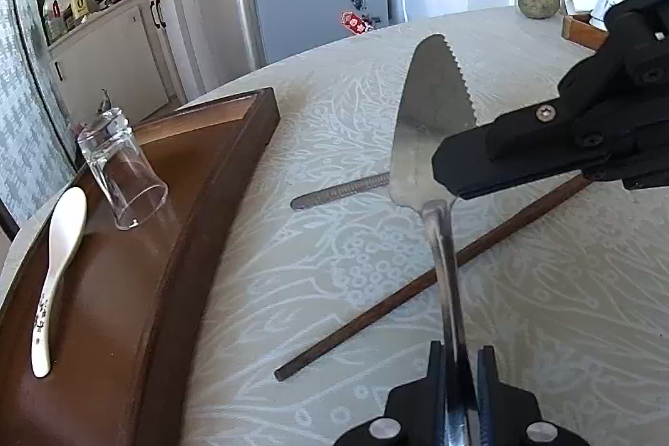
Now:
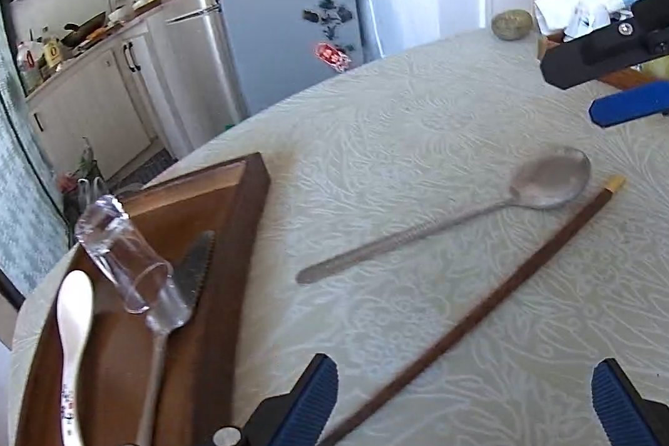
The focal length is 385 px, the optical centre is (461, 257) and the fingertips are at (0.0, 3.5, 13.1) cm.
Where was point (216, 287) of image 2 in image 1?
[206, 202]
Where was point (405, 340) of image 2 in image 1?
[393, 269]
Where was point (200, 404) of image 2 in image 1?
[164, 312]
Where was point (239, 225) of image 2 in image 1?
[241, 154]
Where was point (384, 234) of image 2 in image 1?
[386, 170]
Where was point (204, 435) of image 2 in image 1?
[164, 344]
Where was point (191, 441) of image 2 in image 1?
[146, 348]
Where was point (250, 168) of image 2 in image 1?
[260, 103]
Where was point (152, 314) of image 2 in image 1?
[140, 231]
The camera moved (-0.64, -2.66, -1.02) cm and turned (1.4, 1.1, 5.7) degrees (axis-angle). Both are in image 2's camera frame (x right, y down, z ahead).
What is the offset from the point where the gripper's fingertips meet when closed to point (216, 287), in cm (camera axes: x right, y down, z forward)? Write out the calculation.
Match in image 1: (206, 202)
Lens distortion: too large to triangulate
Estimated depth ~ 16.8 cm
Right of the camera ~ -12.5 cm
Down from the camera ~ 1.5 cm
Offset = (right, down, depth) - fingertips = (-12.5, 1.5, 16.8) - (0.0, 3.5, 13.1) = (-12.5, -2.0, 3.7) cm
Would closing now pinch that exact spot? no
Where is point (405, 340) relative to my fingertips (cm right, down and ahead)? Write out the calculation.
Match in image 1: (393, 269)
Lens distortion: small
Without the rotation = (393, 269) rotated by (-1.4, -1.1, -5.7) degrees = (387, 286)
Parallax in y = 286 - 340 = -54 px
Pixels from centre = 286 - 257 = 29 px
Depth = (focal length * move down - pixels from centre * move ahead) / parallax = (385 * (-2.66) - 29 * (-1.02)) / (-54) = (-1024.1 - (-29.58)) / (-54) = -994.52 / (-54) = 18.4 cm
Right of the camera = (x - centre x) * depth / focal length = (405 - 461) * 18.4 / 385 = -2.7 cm
Down from the camera = (y - centre y) * depth / focal length = (340 - 257) * 18.4 / 385 = 4.0 cm
Offset = (right, down, depth) - fingertips = (-2.7, 4.0, 18.4) - (0.0, 3.5, 13.1) = (-2.7, 0.5, 5.3) cm
Would closing now pinch that exact spot? no
